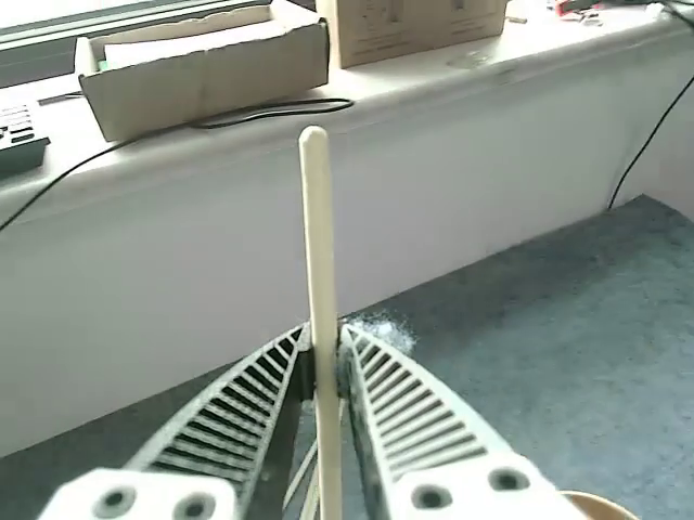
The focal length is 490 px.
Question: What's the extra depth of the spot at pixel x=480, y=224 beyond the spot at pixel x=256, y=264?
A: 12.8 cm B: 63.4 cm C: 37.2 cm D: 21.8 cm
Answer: A: 12.8 cm

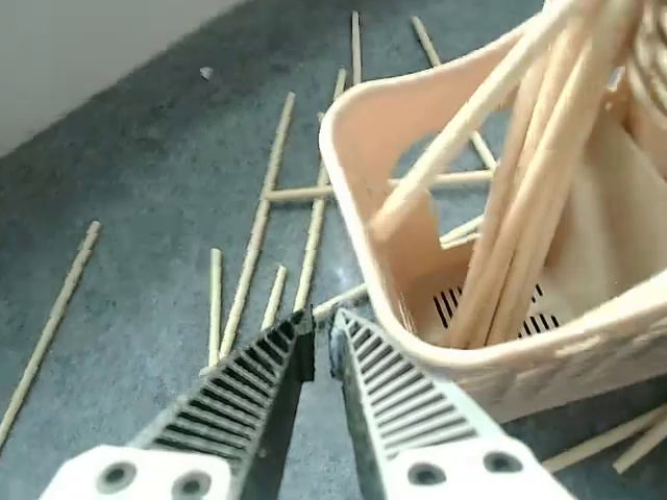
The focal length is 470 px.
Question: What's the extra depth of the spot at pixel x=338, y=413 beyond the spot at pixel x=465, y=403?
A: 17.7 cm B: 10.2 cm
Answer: A: 17.7 cm

